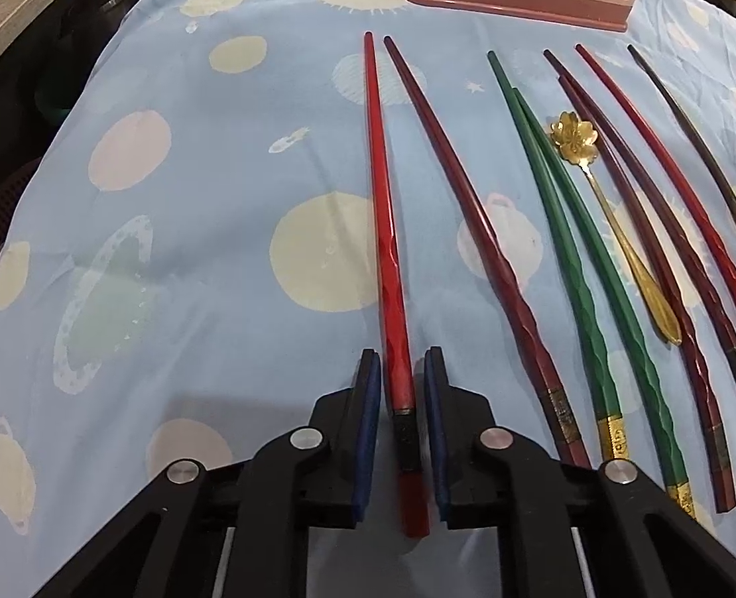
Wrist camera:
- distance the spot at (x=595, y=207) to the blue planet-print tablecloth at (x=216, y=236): 16.0 cm
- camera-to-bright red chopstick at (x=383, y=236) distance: 14.7 cm
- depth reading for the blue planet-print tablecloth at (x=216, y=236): 14.5 cm
